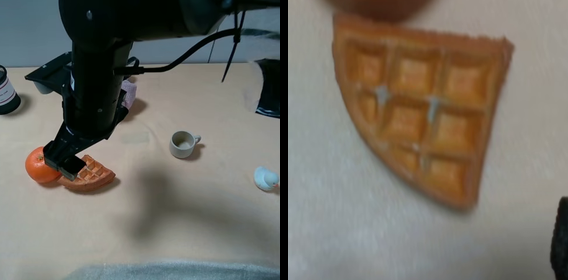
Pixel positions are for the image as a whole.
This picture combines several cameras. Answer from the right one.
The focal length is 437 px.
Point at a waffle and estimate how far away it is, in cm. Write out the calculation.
Location: (424, 124)
Edge pixels: (344, 101), (491, 125)
Apparent size = √((491 − 344)² + (125 − 101)²) = 149 px
Actual size ≈ 6.6 cm
Distance = focal length × actual size / apparent size = 437 × 6.6 / 149 = 19.4 cm
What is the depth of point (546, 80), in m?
0.22
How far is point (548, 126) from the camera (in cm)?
22.1
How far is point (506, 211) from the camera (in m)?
0.23
